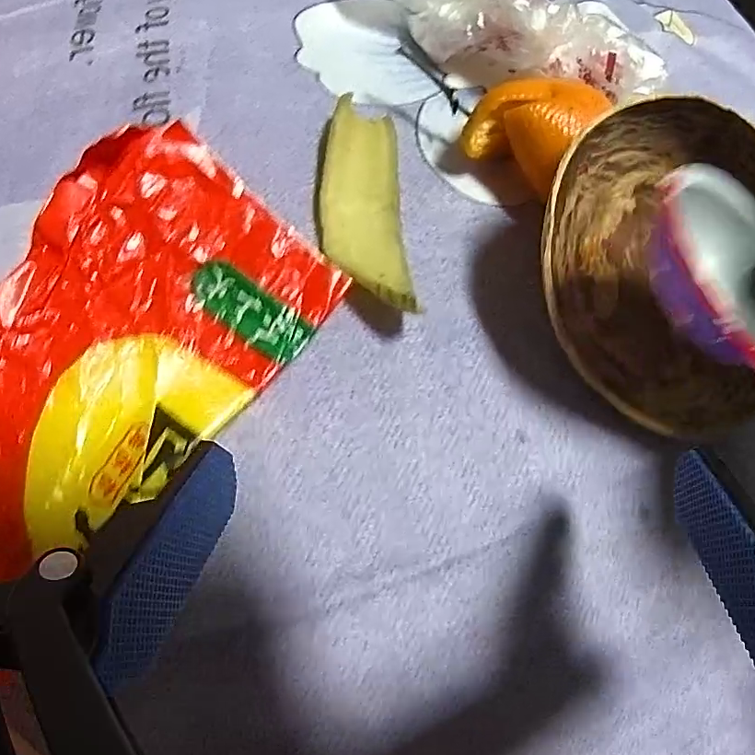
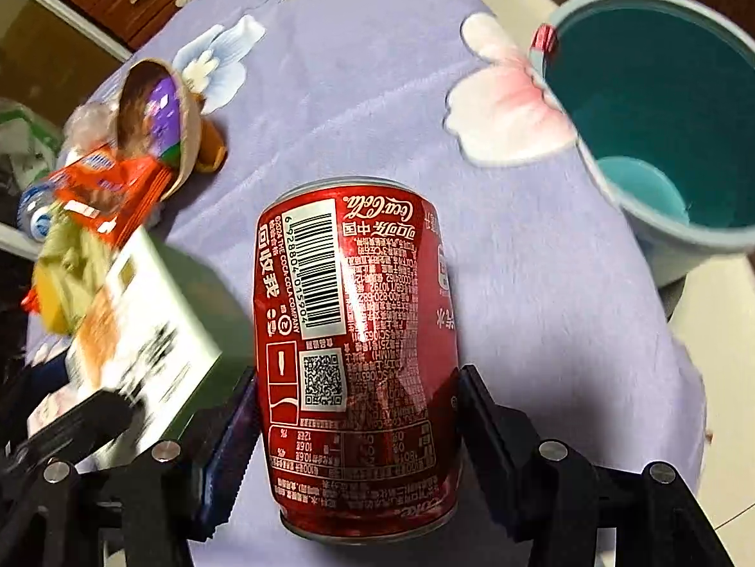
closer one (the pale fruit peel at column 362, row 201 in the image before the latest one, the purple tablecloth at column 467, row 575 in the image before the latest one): purple tablecloth
